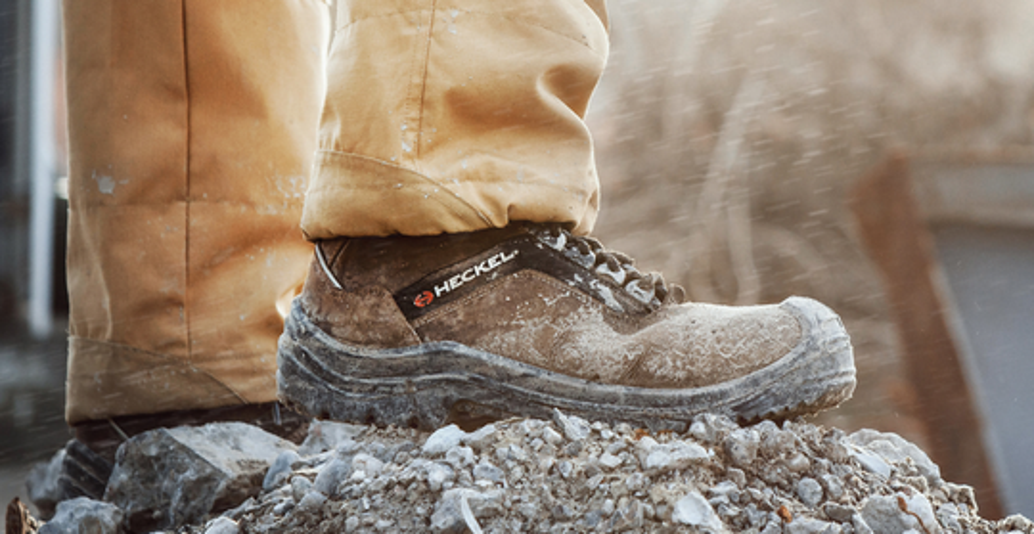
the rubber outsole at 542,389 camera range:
47.2 centimetres
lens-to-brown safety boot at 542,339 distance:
47.7 centimetres
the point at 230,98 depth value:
59.9 centimetres
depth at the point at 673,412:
46.1 centimetres
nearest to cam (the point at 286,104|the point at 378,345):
The point at 378,345
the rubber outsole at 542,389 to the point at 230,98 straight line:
30.0 centimetres
